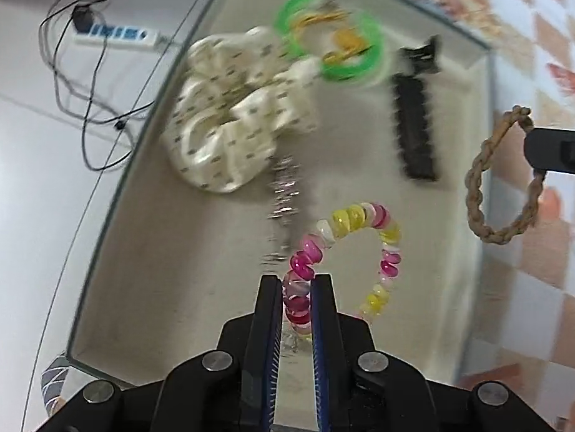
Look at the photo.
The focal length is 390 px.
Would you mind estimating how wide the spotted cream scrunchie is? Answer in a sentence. For the spotted cream scrunchie, the width is 7.7cm.
